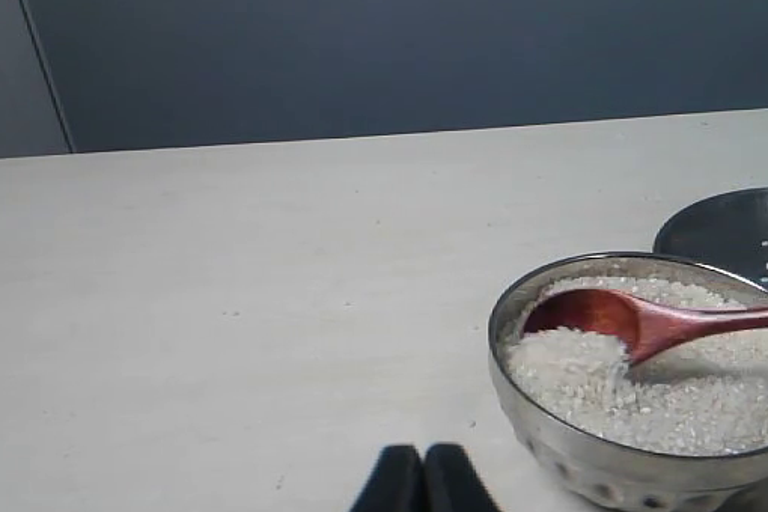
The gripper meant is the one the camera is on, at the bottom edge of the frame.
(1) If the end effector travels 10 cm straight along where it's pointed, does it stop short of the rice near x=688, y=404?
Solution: yes
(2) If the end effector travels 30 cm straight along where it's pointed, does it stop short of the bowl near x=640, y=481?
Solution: no
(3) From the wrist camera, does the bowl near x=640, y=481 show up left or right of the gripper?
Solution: Right for the bowl near x=640, y=481.
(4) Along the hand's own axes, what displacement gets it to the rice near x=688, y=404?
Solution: Using the gripper's own axes, the move from the fingertips to the rice near x=688, y=404 is 12.5 cm to the right, 9.1 cm down and 20.4 cm forward.
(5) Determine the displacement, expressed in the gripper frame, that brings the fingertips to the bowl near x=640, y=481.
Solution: The gripper should go 8.6 cm to the right, 9.3 cm down and 14.5 cm forward.
